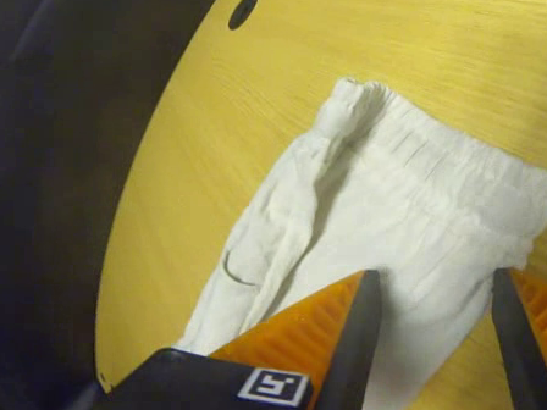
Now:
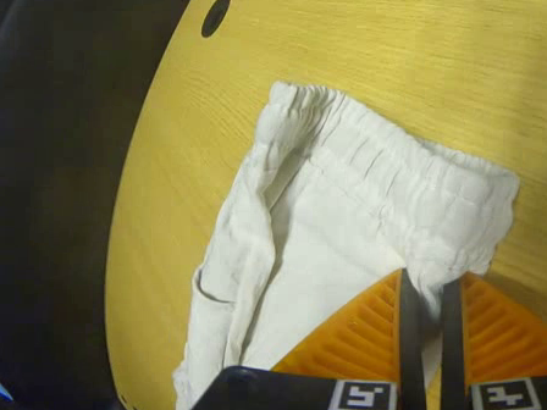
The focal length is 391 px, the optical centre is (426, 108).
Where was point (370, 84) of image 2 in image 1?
[395, 82]
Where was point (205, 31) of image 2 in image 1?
[232, 24]
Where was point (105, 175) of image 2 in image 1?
[117, 158]
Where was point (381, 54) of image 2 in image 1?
[402, 52]
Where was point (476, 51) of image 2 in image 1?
[487, 52]
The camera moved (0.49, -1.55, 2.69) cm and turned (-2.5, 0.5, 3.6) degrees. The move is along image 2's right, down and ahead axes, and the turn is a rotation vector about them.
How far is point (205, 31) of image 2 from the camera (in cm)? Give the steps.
In image 1: (232, 24)
Lens distortion: too large to triangulate
Estimated depth ≈ 38.1 cm
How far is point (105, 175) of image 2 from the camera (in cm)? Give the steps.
In image 1: (117, 158)
Lens distortion: too large to triangulate
Estimated depth ≈ 42.3 cm
